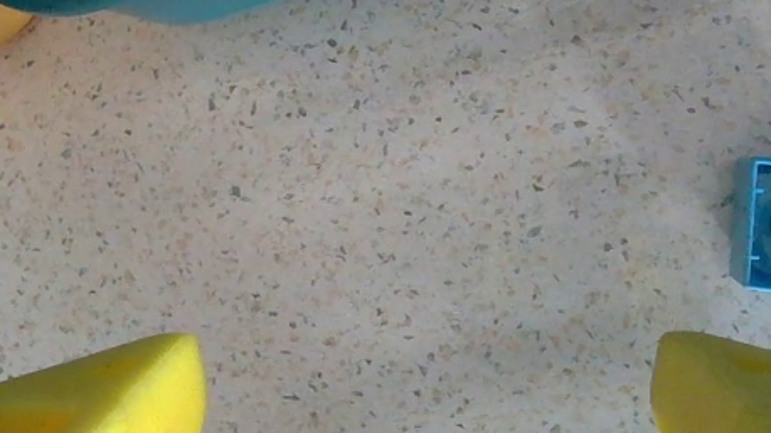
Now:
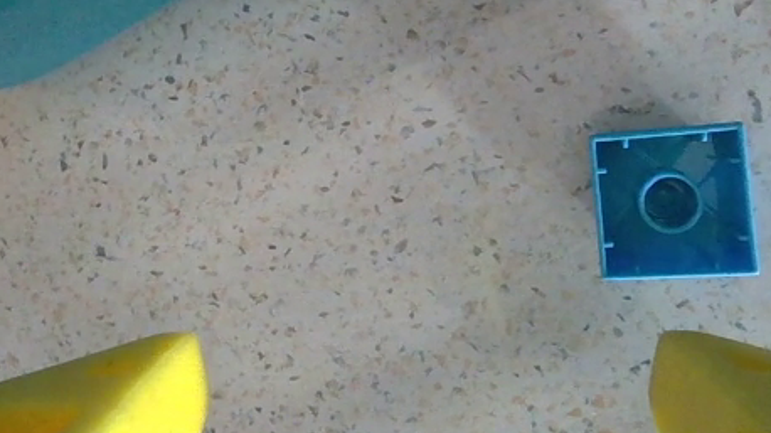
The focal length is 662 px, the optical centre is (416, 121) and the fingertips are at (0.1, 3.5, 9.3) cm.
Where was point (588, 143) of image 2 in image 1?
[736, 164]
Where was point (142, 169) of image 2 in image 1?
[290, 121]
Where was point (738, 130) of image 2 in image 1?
out of view
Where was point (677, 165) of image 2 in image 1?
out of view
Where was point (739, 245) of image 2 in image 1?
out of view
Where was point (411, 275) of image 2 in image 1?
[540, 259]
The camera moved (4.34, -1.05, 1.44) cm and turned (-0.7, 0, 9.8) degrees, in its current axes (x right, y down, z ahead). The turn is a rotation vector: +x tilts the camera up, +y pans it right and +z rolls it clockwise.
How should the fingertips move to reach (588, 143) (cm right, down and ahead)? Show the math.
Same point in image 1: (736, 164)
Lens distortion: small
Without the rotation = (736, 164) rotated by (0.7, 0, -9.8) degrees = (738, 101)
Disparity in x = 738 - 588 = 150 px
Pixels from centre = 738 - 416 = 322 px
Depth = (focal length * move right - pixels from centre * move ahead) / disparity = (662 * 4.34 - 322 * 1.44) / 150 = (2873.08 - 463.68) / 150 = 2409.4 / 150 = 16.1 cm
Right of the camera = (x - centre x) * depth / focal length = (588 - 416) * 16.1 / 662 = 4.2 cm
Down from the camera = (y - centre y) * depth / focal length = (143 - 121) * 16.1 / 662 = 0.5 cm
Offset = (right, down, depth) - fingertips = (4.2, 0.5, 16.1) - (0.1, 3.5, 9.3) = (4.1, -3.0, 6.8) cm
Between the fingers? no
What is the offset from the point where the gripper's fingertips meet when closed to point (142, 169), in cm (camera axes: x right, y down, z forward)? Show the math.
Same point in image 1: (290, 121)
Lens distortion: small
Without the rotation = (290, 121) rotated by (0.7, 0, -9.8) degrees = (291, 134)
Disparity in x = 291 - 142 = 149 px
Pixels from centre = 291 - 416 = -125 px
Depth = (focal length * move right - pixels from centre * move ahead) / disparity = (662 * 4.34 - (-125) * 1.44) / 149 = (2873.08 - (-180)) / 149 = 3053.08 / 149 = 20.5 cm
Right of the camera = (x - centre x) * depth / focal length = (142 - 416) * 20.5 / 662 = -8.5 cm
Down from the camera = (y - centre y) * depth / focal length = (169 - 121) * 20.5 / 662 = 1.5 cm
Offset = (right, down, depth) - fingertips = (-8.5, 1.5, 20.5) - (0.1, 3.5, 9.3) = (-8.6, -2.0, 11.2) cm
Between the fingers? no
